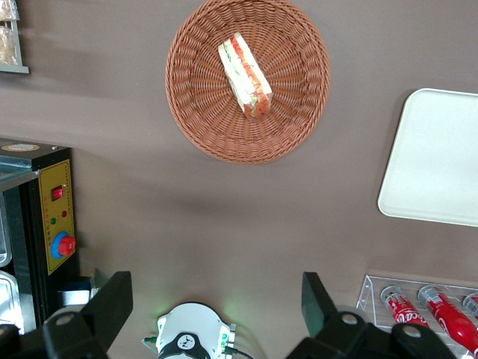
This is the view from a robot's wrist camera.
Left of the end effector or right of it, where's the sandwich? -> right
